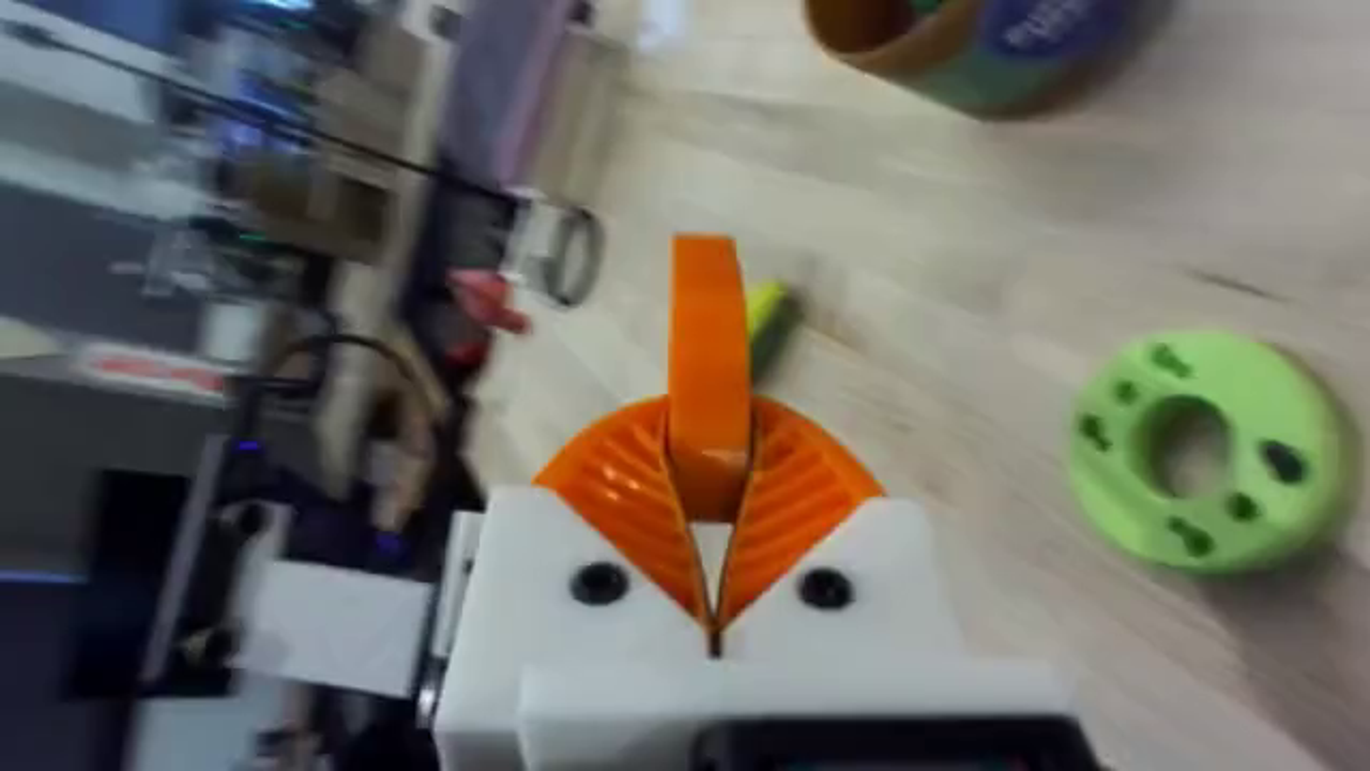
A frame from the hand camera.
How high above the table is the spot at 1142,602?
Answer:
0 centimeters
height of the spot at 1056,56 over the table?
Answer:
3 centimeters
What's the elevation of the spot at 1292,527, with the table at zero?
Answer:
2 centimeters
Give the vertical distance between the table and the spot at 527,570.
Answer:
28 centimeters
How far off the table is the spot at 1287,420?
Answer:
2 centimeters
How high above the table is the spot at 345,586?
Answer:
23 centimeters
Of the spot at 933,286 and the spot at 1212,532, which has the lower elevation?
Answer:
the spot at 933,286
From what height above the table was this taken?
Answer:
33 centimeters
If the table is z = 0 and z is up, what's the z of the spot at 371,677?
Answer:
21 centimeters
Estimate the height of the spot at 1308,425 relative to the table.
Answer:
2 centimeters
